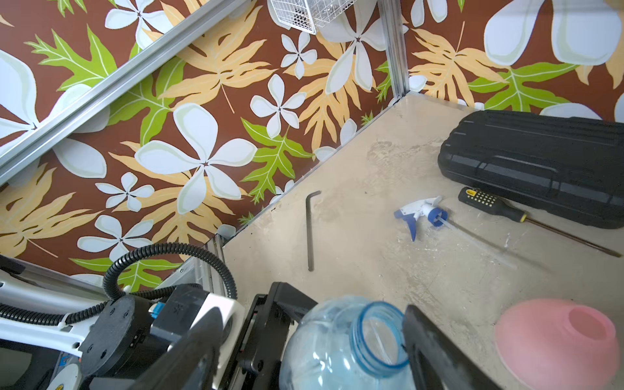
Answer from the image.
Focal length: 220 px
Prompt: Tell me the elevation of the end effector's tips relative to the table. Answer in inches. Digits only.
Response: 12

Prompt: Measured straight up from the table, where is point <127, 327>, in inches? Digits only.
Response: 11

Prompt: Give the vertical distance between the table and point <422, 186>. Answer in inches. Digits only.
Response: 0

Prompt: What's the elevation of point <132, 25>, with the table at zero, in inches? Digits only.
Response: 17

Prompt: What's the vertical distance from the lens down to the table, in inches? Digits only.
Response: 16

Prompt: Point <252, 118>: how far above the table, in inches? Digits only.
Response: 8

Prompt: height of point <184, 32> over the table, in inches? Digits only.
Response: 16

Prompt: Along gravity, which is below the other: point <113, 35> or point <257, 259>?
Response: point <257, 259>

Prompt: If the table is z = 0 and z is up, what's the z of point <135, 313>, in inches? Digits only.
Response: 11

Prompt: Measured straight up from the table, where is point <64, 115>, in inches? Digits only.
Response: 16

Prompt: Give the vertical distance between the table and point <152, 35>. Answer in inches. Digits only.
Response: 17

